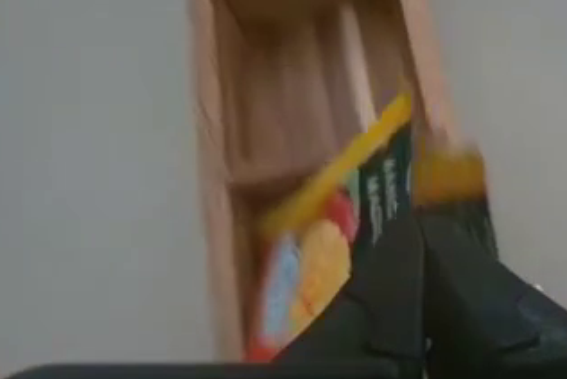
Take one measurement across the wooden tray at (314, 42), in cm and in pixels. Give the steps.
Physical size ≈ 7.7 cm
Edges: (198, 88), (440, 72)
Apparent size = √((440 - 198)² + (88 - 72)²) = 243 px
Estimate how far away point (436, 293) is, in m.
0.082
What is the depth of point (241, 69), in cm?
22.2
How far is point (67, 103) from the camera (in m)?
0.242
